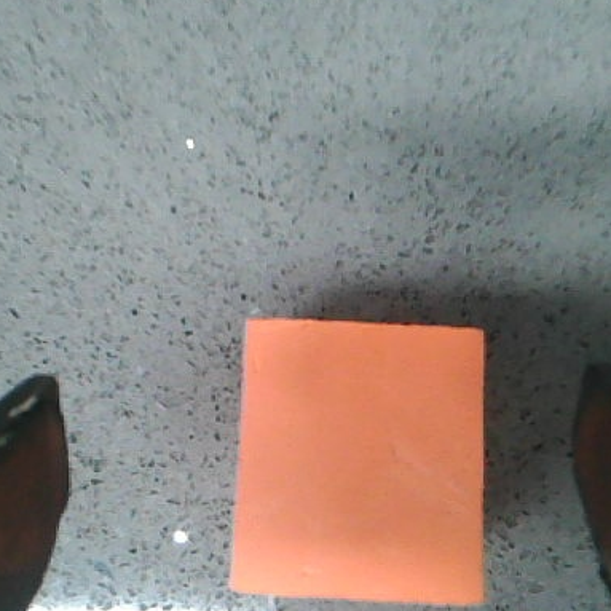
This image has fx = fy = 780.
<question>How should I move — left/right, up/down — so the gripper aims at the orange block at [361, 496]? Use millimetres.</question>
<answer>Before approaching the orange block at [361, 496], the arm must first move 7 millimeters to the right and 55 millimeters down.</answer>
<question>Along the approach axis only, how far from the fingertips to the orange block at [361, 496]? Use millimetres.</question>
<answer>In the gripper's forward direction, the gap from the tips to the orange block at [361, 496] measures 51 millimeters.</answer>
